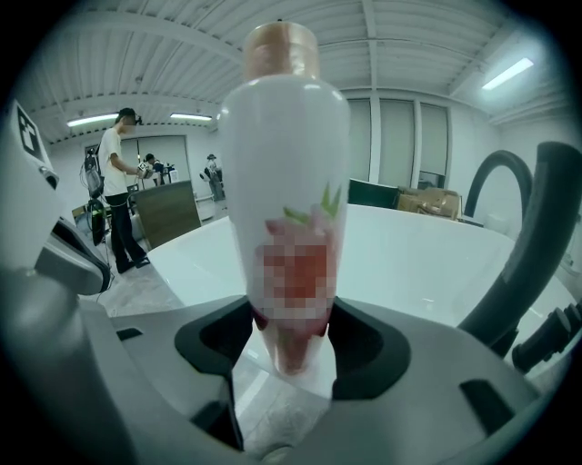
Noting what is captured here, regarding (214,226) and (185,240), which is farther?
(214,226)

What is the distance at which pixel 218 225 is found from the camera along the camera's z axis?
492 mm

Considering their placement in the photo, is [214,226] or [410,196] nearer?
[214,226]

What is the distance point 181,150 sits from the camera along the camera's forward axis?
388.8 centimetres

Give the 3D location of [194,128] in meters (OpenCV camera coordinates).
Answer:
(-3.655, -3.840, 3.862)

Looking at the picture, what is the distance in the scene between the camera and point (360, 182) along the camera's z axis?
237.0cm

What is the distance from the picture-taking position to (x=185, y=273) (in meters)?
0.273

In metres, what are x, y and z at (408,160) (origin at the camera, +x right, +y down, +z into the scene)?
(2.615, -1.543, 2.303)

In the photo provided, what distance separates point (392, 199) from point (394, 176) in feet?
2.338

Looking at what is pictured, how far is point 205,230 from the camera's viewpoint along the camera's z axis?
1.477ft

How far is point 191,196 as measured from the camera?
1.031m

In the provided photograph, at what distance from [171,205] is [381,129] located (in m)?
3.890

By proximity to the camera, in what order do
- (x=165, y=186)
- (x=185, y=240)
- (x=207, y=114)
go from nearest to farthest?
1. (x=185, y=240)
2. (x=165, y=186)
3. (x=207, y=114)

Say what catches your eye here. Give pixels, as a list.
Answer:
- bottle (287, 210)
- tub (426, 259)

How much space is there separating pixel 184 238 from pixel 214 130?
6286 mm

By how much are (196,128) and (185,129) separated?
441 mm

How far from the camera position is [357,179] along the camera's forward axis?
10.045ft

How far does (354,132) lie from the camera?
265.8 centimetres
